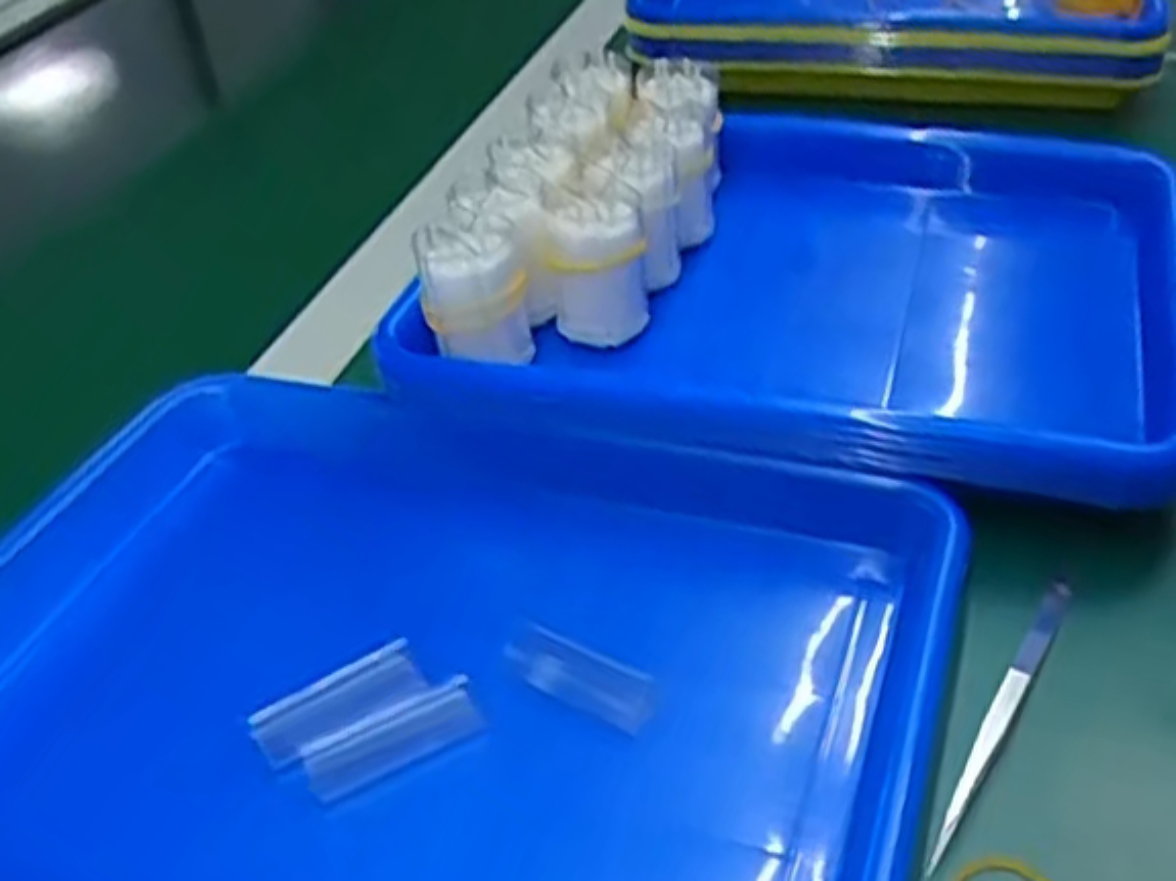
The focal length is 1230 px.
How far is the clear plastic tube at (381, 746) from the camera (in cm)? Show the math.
Edge pixels: (306, 781), (473, 701)
Real size ~ 5.9 cm
Size in the image = sqrt((473 - 306)**2 + (781 - 701)**2) = 185 px
Depth = focal length * real size / size in the image = 1230 * 5.9 / 185 = 39.2 cm
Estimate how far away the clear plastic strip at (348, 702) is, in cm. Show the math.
Edge pixels: (257, 746), (416, 664)
Real size ~ 5.8 cm
Size in the image = sqrt((416 - 257)**2 + (746 - 664)**2) = 179 px
Depth = focal length * real size / size in the image = 1230 * 5.8 / 179 = 39.9 cm
